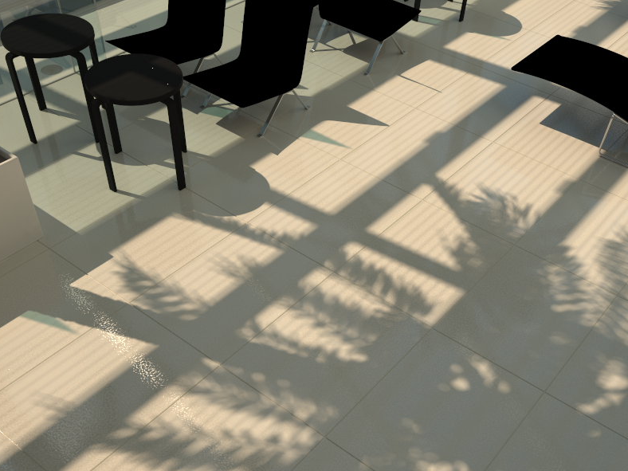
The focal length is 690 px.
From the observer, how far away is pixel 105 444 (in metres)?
3.72

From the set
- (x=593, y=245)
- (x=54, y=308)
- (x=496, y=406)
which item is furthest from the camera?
(x=593, y=245)

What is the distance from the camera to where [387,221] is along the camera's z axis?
5.37 m

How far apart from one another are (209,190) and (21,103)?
5.31 feet

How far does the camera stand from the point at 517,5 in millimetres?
8602

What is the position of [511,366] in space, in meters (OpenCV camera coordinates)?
(1.24, 0.81, 4.27)

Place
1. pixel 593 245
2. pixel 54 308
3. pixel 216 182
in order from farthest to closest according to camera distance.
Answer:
pixel 216 182, pixel 593 245, pixel 54 308

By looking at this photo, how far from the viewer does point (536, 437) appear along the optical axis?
12.6 feet

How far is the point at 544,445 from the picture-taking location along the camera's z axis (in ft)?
12.5

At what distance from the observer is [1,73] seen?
6.32 m

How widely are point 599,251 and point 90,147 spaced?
13.5ft

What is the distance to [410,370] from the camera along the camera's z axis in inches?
166

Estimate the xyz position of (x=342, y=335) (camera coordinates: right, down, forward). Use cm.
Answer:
(18, 63, 443)

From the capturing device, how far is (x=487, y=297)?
15.6ft

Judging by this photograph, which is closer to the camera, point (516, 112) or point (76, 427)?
point (76, 427)

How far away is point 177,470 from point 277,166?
293 cm

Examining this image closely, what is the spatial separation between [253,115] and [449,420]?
356 cm

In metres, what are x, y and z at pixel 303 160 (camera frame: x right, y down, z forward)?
(-0.09, -0.60, 5.95)

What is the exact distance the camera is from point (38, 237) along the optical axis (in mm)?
5035

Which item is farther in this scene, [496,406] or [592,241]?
[592,241]

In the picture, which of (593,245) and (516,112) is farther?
(516,112)

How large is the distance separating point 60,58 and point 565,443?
545 centimetres

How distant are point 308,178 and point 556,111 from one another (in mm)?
2608
